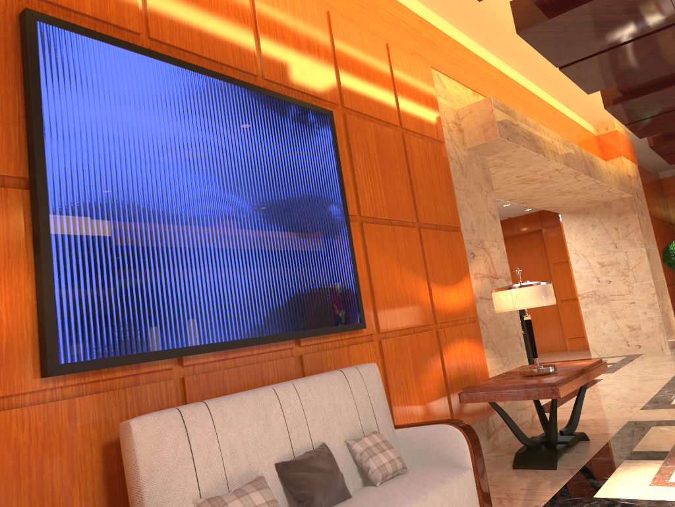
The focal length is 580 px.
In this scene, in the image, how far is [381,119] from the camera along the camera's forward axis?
4.54 metres

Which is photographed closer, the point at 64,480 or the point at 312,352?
the point at 64,480

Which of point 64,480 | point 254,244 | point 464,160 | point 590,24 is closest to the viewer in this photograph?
point 64,480

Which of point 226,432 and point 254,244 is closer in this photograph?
point 226,432

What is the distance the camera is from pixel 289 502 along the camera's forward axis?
2475 millimetres

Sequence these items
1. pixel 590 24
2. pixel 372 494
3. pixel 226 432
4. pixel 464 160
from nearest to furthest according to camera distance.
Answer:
pixel 226 432 < pixel 372 494 < pixel 590 24 < pixel 464 160

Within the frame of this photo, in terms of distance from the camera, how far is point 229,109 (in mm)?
3140

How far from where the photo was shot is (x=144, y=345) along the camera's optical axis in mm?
2425

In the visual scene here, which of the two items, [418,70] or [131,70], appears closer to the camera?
[131,70]

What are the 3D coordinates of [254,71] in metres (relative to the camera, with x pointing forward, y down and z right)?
(3.45, -0.94, -0.49)

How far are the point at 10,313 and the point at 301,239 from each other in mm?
1620

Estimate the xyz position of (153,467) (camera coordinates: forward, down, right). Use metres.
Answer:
(2.10, 0.85, -0.66)

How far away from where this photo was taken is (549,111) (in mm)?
8615

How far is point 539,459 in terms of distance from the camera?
161 inches

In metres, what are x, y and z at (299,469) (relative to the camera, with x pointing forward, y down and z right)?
(2.52, 1.03, -0.16)

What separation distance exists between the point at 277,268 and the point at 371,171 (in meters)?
1.38

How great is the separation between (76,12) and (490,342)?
165 inches

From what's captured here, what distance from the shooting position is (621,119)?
761cm

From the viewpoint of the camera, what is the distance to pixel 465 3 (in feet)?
19.4

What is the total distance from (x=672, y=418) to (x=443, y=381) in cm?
219

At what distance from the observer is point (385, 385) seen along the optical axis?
3.83m

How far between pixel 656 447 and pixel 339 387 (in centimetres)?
264

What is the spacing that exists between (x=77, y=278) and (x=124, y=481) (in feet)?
2.67
